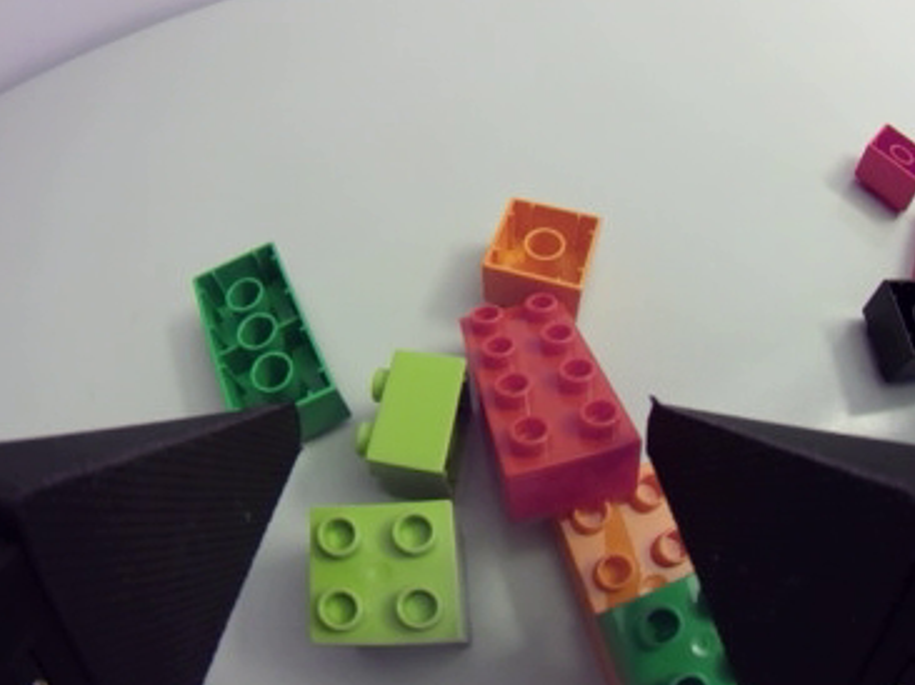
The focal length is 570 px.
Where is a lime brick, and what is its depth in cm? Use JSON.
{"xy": [421, 388], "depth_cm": 14.0}
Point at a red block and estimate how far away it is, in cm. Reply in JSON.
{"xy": [563, 438], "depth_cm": 12.2}
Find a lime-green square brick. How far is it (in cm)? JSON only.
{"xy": [386, 561], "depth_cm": 10.5}
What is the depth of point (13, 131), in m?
0.31
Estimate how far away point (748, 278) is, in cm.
19.1
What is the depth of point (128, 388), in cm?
17.6
